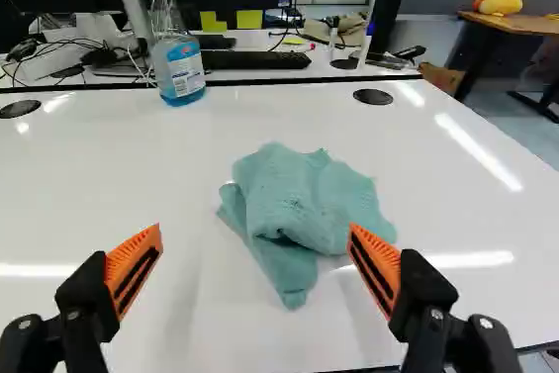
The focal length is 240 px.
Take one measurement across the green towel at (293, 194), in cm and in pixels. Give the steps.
Real span ≈ 16.9 cm
Opposite edges: (261, 146), (335, 257)
Apparent span = √((335 - 261)² + (257 - 146)²) = 133 px
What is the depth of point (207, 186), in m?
0.327
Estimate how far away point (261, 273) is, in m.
0.233
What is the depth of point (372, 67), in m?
0.664
